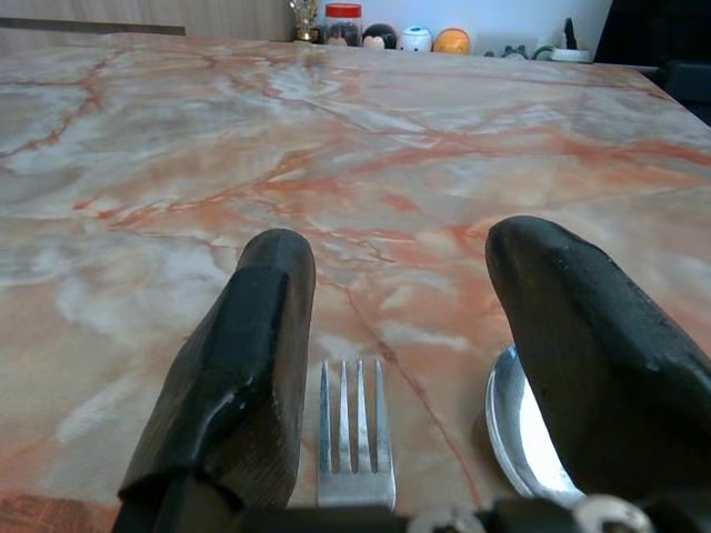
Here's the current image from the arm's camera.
### How much distance separates the camera from the spoon seen at (523, 433)? A rough figure will do.
0.13 m

### How much distance separates the camera from the fork seen at (357, 489)? A rough figure will do.
0.13 m

### How much distance separates the camera from point (344, 144)? A rough figure will do.
0.36 m

### How much distance separates the camera from point (597, 230)? A rough figure will do.
0.26 m

### How much distance separates the camera from point (362, 423)? A rough figure will do.
0.15 m

### How much distance separates the camera from point (246, 304)? A rough figure will do.
0.07 m

